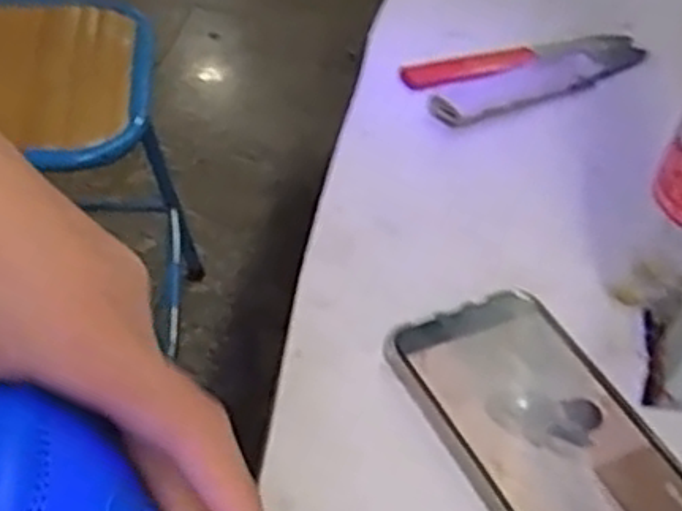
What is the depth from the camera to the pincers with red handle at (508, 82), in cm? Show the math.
Opposite edges: (411, 90), (646, 50)
True span across the view ≈ 15.3 cm
Span in the image = √((646 - 411)² + (90 - 50)²) = 238 px
Focal length ≈ 940 px
Distance from the camera = focal length · true span / span in the image = 940 · 15.3 / 238 = 60.4 cm
